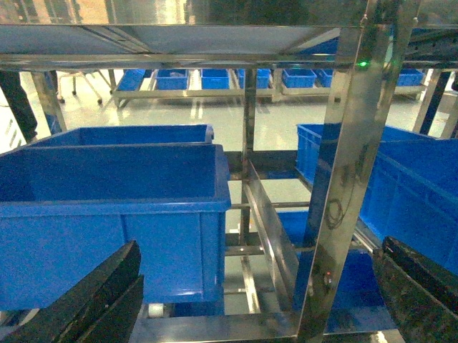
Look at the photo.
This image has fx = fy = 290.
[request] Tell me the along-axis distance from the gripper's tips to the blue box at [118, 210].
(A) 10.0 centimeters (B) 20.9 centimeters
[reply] (B)
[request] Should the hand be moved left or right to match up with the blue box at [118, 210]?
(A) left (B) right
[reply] (A)
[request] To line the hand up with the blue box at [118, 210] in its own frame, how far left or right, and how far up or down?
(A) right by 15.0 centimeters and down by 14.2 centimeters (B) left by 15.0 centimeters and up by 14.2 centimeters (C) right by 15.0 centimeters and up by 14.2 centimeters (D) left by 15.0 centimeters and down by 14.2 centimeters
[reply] (D)
